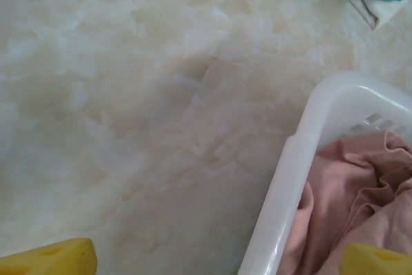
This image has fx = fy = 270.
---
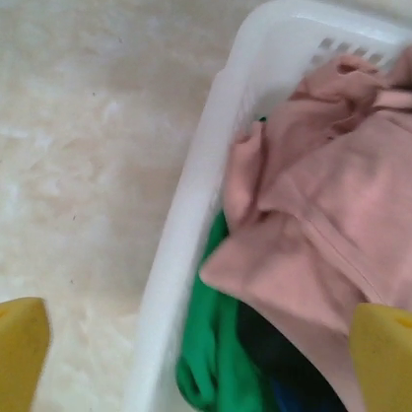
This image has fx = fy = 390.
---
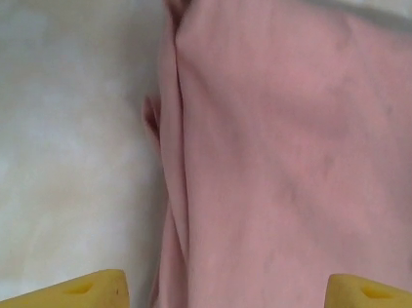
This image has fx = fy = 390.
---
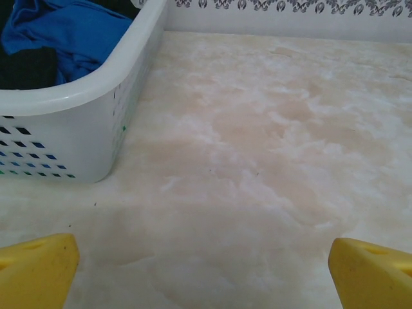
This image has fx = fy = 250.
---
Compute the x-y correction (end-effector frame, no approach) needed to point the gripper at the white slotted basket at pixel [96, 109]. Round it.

Left by 2 inches / up by 1 inch

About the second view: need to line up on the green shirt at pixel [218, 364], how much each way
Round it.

Right by 0 inches / down by 4 inches

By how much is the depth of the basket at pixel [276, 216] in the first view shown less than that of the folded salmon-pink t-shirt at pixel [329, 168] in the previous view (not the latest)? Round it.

4 inches

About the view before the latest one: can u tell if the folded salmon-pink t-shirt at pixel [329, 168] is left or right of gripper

Right

